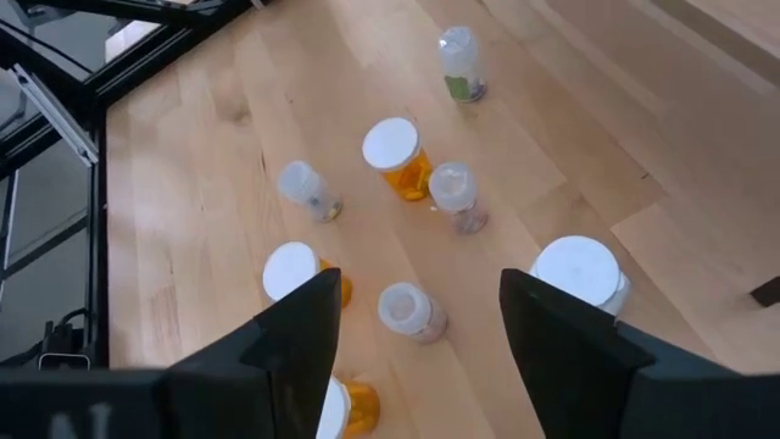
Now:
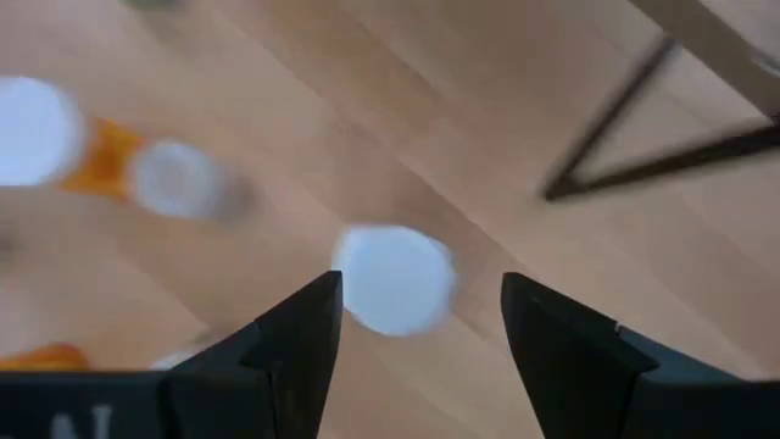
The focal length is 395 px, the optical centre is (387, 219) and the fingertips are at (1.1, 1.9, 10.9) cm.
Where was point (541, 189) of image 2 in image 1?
[756, 291]
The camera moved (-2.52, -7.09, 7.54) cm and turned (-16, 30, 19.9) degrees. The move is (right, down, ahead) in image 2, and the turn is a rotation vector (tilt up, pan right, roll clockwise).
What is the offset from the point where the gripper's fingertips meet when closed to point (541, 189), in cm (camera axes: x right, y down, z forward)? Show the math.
Same point in image 1: (756, 291)
Lens distortion: small
Without the rotation = (756, 291) rotated by (16, -30, -19.9) degrees = (470, 107)
Shift in y = 107 − 189 = -82 px
Pixels from centre = 107 − 219 = -112 px
Depth = (focal length × move down − pixels from centre × move ahead) / shift = (395 × (-7.09) − (-112) × 7.54) / (-82) = (-2800.55 − (-844.48)) / (-82) = -1956.07 / (-82) = 23.9 cm
Right of the camera = (x − centre x) × depth / focal length = (541 − 387) × 23.9 / 395 = 9.3 cm
Down from the camera = (y − centre y) × depth / focal length = (189 − 219) × 23.9 / 395 = -1.8 cm
From the fingertips = (right, down, depth) − fingertips = (9.3, -1.8, 23.9) − (1.1, 1.9, 10.9) = (8.2, -3.7, 13.0) cm
If I closed now, would that point be between the fingertips? no
